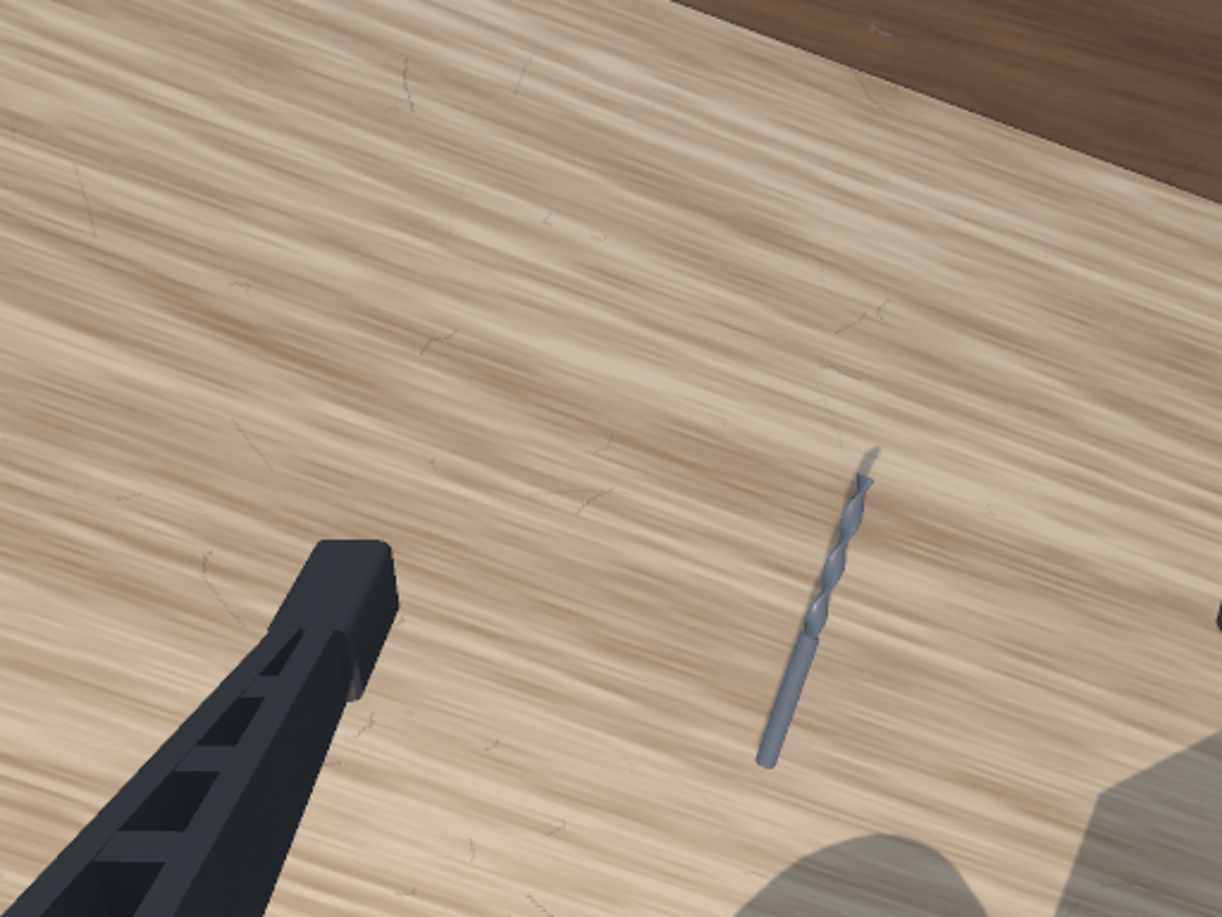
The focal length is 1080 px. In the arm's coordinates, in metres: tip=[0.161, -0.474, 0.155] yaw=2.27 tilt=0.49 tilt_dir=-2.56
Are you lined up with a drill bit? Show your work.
Drill bit: pixel (810, 634)
Going straight down, the gripper lands at: (751, 513)
Gap right in the image ≈ 0.010 m
Gap up in the image ≈ -0.020 m
Image right, in the arm's axes = (cos(yaw), sin(yaw)) = (cos(2.27), sin(2.27)) = (-0.644, 0.765)
Image up, in the arm's axes = (-sin(yaw), cos(yaw)) = (-0.765, -0.644)
Move = gap right × image right + gap up × image up = 0.010 × (-0.644, 0.765) + (-0.020) × (-0.765, -0.644) = (0.009, 0.021) m
Target = tip + move = (0.161, -0.474) + (0.009, 0.021) = (0.170, -0.453) m
Length of the move = √(0.009² + 0.021²) = 0.023 m
Lined up (within 0.02 m)? 0.023 ≥ 0.02, so no
